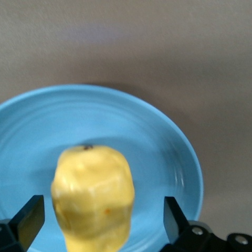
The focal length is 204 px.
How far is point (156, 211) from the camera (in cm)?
19.2
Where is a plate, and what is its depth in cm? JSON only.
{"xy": [13, 142], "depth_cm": 16.2}
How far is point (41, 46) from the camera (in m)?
0.149
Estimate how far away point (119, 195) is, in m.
0.137
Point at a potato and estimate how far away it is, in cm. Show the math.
Pixel: (92, 197)
Edge pixels: (52, 198), (134, 198)
Apparent span = 134 - 52 = 82 px
Real span ≈ 5.7 cm
Depth = focal length · real span / apparent span = 204 · 5.7 / 82 = 14.2 cm
